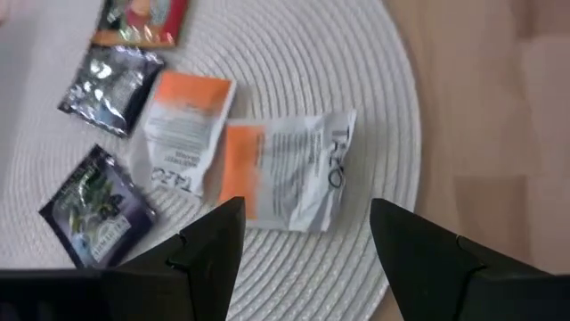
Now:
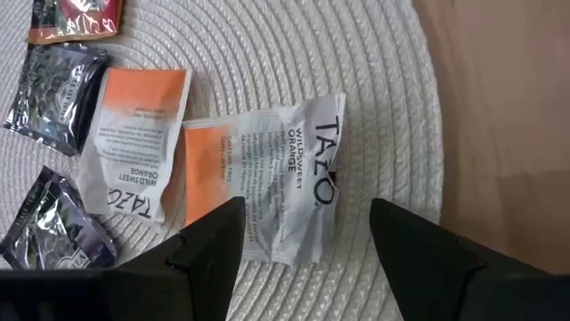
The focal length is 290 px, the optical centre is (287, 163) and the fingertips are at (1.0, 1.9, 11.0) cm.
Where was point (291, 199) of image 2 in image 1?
[309, 183]
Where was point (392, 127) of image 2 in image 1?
[386, 138]
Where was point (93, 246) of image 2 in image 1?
[133, 213]
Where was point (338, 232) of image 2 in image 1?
[342, 210]
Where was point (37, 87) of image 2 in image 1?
[95, 80]
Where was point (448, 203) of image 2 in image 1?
[421, 195]
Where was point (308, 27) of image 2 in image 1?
[331, 61]
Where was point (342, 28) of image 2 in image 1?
[356, 66]
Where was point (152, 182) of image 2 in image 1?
[194, 164]
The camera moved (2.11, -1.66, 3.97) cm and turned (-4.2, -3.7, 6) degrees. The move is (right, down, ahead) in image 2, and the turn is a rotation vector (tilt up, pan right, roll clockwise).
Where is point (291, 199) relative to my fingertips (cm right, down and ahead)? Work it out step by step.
Same point in image 1: (309, 183)
Lens distortion: small
Corrected for the turn = (309, 183) rotated by (4.2, 3.7, -6) degrees = (329, 158)
Shift in y = 158 - 199 = -41 px
Pixels from centre = 158 - 163 = -5 px
Depth = (focal length · move down - pixels from centre · move ahead) / shift = (290 · (-1.66) - (-5) · 3.97) / (-41) = (-481.4 - (-19.85)) / (-41) = -461.55 / (-41) = 11.3 cm
Right of the camera = (x - centre x) · depth / focal length = (291 - 287) · 11.3 / 290 = 0.2 cm
Down from the camera = (y - centre y) · depth / focal length = (199 - 163) · 11.3 / 290 = 1.4 cm
From the fingertips = (right, down, depth) - fingertips = (0.2, 1.4, 11.3) - (1.0, 1.9, 11.0) = (-0.8, -0.5, 0.3) cm
Between the fingers? yes
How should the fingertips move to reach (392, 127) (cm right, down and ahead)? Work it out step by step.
Same point in image 1: (386, 138)
Lens distortion: small
Corrected for the turn = (386, 138) rotated by (4.2, 3.7, -6) degrees = (404, 104)
Shift in y = 104 - 127 = -23 px
Pixels from centre = 104 - 163 = -59 px
Depth = (focal length · move down - pixels from centre · move ahead) / shift = (290 · (-1.66) - (-59) · 3.97) / (-23) = (-481.4 - (-234.23)) / (-23) = -247.17 / (-23) = 10.7 cm
Right of the camera = (x - centre x) · depth / focal length = (392 - 287) · 10.7 / 290 = 3.9 cm
Down from the camera = (y - centre y) · depth / focal length = (127 - 163) · 10.7 / 290 = -1.3 cm
From the fingertips = (right, down, depth) - fingertips = (3.9, -1.3, 10.7) - (1.0, 1.9, 11.0) = (2.9, -3.2, -0.3) cm
Between the fingers? no
